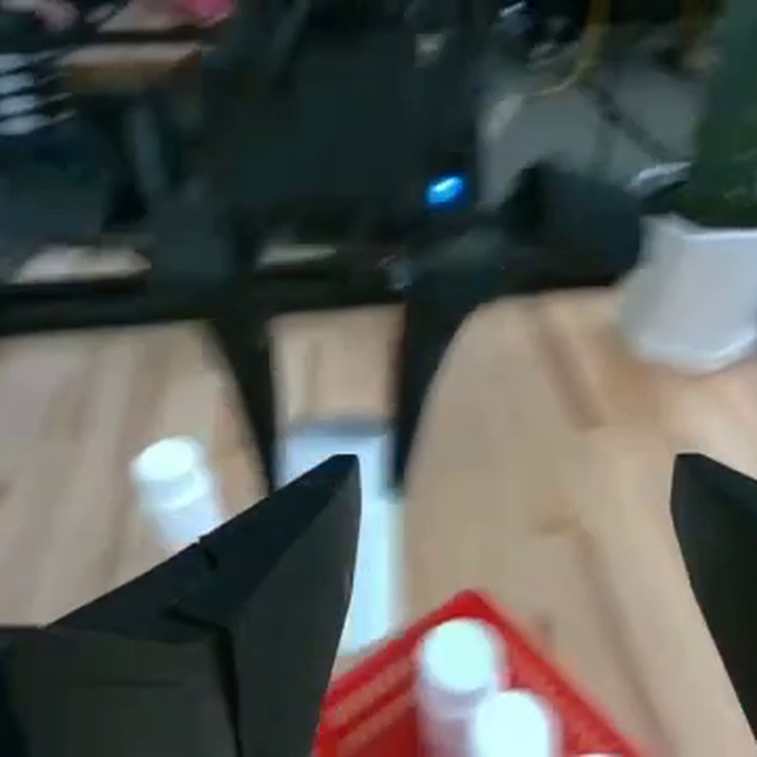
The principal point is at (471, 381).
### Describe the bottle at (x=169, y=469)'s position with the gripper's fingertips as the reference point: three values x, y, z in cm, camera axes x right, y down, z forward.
(-18.8, 3.8, 29.8)

